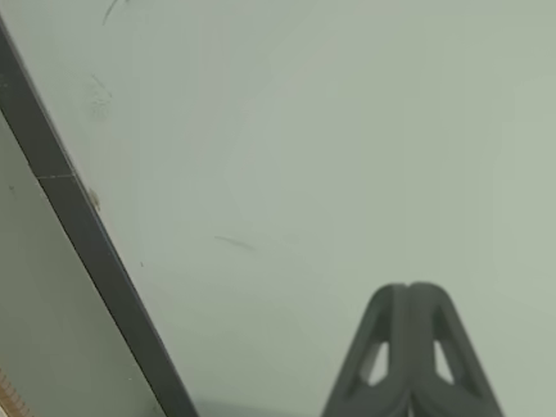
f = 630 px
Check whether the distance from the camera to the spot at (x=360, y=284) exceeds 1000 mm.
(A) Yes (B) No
(B) No
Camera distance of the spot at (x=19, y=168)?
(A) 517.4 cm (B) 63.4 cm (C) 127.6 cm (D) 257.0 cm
(B) 63.4 cm
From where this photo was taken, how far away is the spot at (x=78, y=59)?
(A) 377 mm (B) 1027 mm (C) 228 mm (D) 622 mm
(D) 622 mm
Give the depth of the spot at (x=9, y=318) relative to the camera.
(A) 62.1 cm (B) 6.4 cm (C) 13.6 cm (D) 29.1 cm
(A) 62.1 cm
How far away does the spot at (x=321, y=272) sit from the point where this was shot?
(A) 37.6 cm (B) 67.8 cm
(B) 67.8 cm
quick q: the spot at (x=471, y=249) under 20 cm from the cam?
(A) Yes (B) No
(B) No
